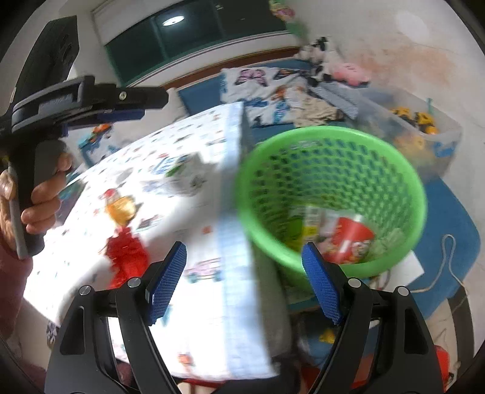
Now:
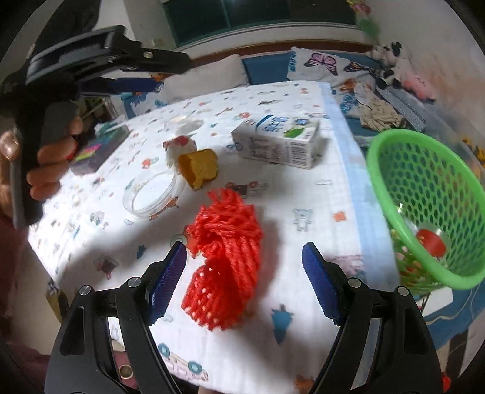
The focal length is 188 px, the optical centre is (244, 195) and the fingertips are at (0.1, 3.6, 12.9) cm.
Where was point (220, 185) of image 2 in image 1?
[135, 222]
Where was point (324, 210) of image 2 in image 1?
[196, 227]
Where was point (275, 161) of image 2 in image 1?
[170, 195]
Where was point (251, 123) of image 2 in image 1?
[151, 168]
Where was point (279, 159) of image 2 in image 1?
[172, 193]
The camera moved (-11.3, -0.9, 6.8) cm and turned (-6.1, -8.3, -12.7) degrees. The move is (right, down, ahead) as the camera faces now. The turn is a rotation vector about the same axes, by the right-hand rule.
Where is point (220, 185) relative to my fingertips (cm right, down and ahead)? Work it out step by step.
Match in image 1: (135, 222)
Lens distortion: too large to triangulate
Estimated depth ≈ 23.7 cm
Right of the camera = (x − centre x) × depth / focal length = (220 − 244) × 23.7 / 188 = -3.0 cm
Down from the camera = (y − centre y) × depth / focal length = (185 − 195) × 23.7 / 188 = -1.3 cm
Offset = (right, down, depth) − fingertips = (-3.0, -1.3, 23.7) − (0.1, 3.6, 12.9) = (-3.1, -4.9, 10.8) cm
Between the fingers? no
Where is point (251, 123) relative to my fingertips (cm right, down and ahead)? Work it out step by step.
Match in image 1: (151, 168)
Lens distortion: too large to triangulate
Estimated depth ≈ 24.9 cm
Right of the camera ≈ 1.0 cm
Down from the camera ≈ -10.1 cm
Offset = (right, down, depth) − fingertips = (1.0, -10.1, 24.9) − (0.1, 3.6, 12.9) = (0.9, -13.7, 12.0) cm
Between the fingers? no
